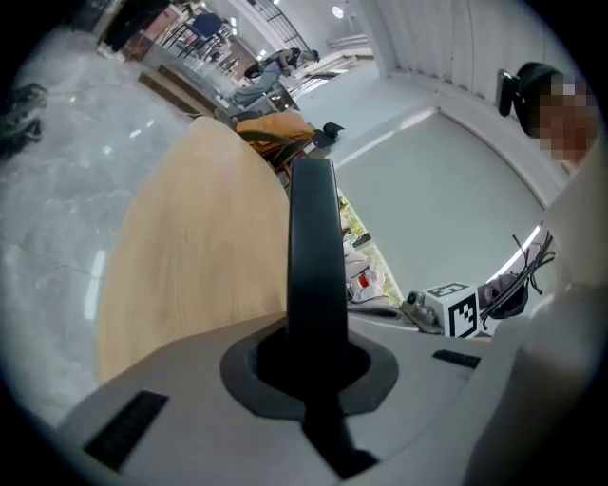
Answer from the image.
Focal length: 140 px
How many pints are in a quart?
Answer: 2 pints
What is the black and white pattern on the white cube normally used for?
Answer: Tracking position and orientation by camera
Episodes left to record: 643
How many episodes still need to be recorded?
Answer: 643 episodes
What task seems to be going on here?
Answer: Someone seems to be using a hand-held gripper to record demonstrations, though the exact task isn't clear.
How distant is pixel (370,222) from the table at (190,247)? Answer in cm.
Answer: approx. 135.0cm
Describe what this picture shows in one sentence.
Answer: A fisheye view from a gripper shows a light wooden surface, a grey marble-like floor, a cube with a black and white marker, and other people and furniture in a bright room.
